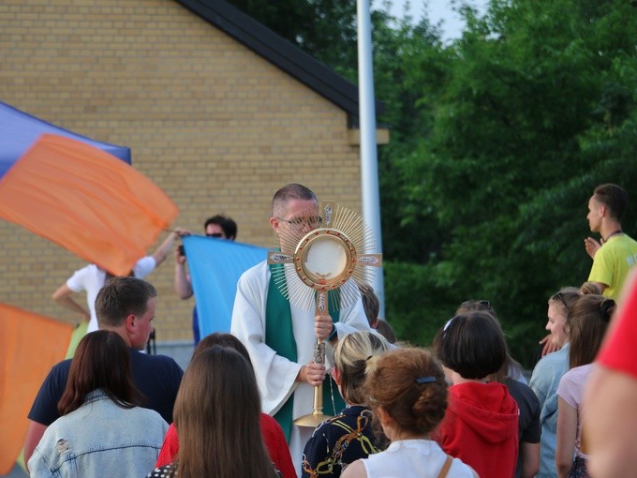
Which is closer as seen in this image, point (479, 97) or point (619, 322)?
point (619, 322)

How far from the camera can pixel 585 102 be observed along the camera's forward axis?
2851 centimetres

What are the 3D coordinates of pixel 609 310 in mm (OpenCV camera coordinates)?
(1383, 341, 9035)

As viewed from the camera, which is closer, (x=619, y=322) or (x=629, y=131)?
(x=619, y=322)

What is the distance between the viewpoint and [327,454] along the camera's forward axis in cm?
736

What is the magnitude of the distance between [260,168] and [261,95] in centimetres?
105

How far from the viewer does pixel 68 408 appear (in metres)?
7.48

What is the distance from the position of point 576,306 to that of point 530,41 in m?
19.7

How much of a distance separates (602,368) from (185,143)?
24852 millimetres

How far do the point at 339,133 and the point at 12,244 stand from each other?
16.1 feet

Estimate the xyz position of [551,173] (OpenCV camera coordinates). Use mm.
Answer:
(3406, -953, 27794)

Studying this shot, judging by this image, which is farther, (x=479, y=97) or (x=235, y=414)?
(x=479, y=97)

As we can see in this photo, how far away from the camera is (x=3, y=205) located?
45.6ft

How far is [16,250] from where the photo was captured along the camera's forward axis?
86.8 feet

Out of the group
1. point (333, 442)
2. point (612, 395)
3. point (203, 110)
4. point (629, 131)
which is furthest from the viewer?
point (203, 110)

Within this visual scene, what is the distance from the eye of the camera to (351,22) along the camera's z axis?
154 feet

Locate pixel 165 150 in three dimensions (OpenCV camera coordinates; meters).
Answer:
(-2.19, -1.27, 27.18)

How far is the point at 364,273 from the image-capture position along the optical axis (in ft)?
33.1

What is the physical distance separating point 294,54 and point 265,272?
1645 centimetres

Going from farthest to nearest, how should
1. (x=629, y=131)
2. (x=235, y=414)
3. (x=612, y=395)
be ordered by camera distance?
1. (x=629, y=131)
2. (x=235, y=414)
3. (x=612, y=395)

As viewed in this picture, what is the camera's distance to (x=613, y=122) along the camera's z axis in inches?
1040

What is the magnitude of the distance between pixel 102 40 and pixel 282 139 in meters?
2.93

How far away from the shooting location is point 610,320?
9070mm
